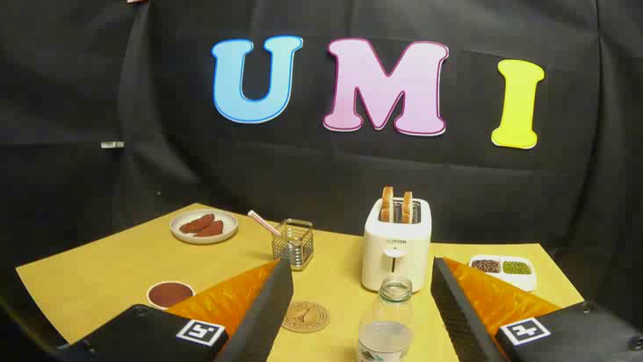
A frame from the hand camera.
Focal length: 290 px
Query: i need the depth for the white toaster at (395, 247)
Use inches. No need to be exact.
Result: 19
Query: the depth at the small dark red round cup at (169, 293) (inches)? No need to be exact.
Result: 14
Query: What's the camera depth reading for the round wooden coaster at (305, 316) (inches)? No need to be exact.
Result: 17
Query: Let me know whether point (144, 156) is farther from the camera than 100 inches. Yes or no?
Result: No
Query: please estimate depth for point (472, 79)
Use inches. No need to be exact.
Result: 26
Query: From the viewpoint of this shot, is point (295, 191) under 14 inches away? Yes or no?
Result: No
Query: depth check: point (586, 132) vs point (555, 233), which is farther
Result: point (555, 233)
